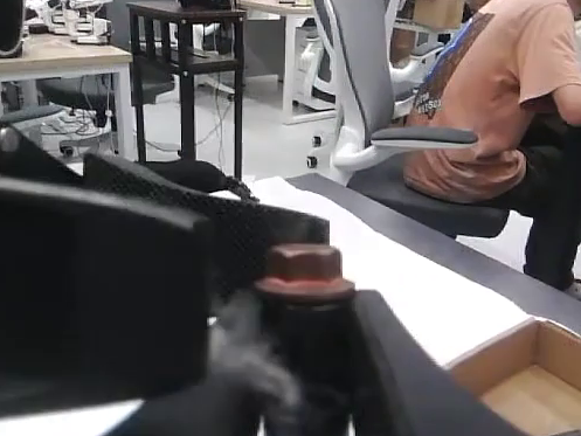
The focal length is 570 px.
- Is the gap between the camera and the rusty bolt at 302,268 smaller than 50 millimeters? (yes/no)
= No
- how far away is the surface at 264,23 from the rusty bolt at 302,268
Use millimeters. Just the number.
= 4263
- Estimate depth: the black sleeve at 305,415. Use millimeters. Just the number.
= 113
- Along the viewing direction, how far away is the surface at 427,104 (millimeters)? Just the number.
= 1487
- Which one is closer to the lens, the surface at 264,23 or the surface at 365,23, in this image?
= surface at 365,23
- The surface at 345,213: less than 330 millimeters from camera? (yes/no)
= No
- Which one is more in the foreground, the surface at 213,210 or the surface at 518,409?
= surface at 213,210
